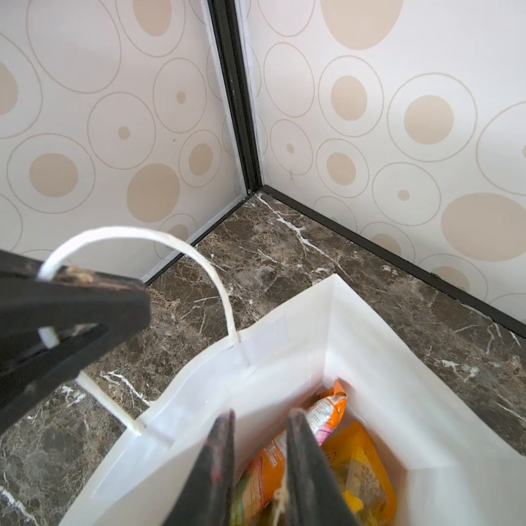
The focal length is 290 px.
Operator: which direction does the yellow snack at (358,459) have to move sideways to be centered in the pic?
Robot: left
Operator: With the gripper not moving, is it right or left that the orange snack at (326,408) must go in the image to align with it?
Robot: left
Operator: Which vertical direction in image space increases the gripper's clearance from the yellow snack at (358,459)?
Robot: up
Operator: Does a forward translation of 7 in leave the gripper's fingertips short of the point level with the yellow snack at (358,459)?
Robot: no
